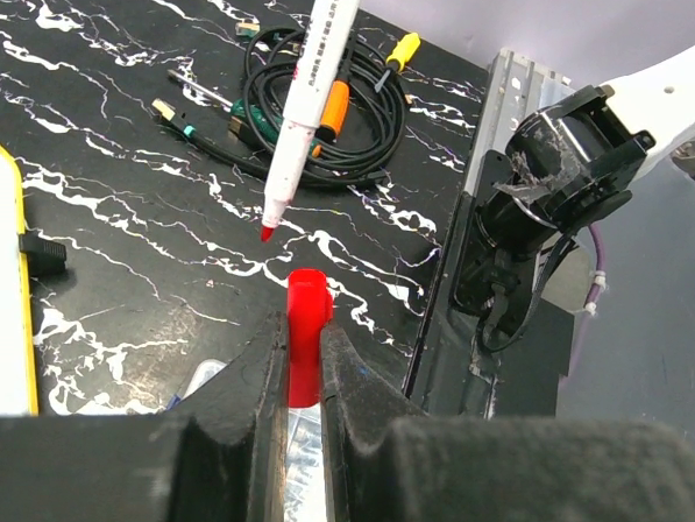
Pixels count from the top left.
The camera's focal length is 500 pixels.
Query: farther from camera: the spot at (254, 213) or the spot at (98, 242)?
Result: The spot at (254, 213)
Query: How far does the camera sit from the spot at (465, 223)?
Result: 18.8 inches
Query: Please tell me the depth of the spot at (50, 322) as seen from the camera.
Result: 12.4 inches
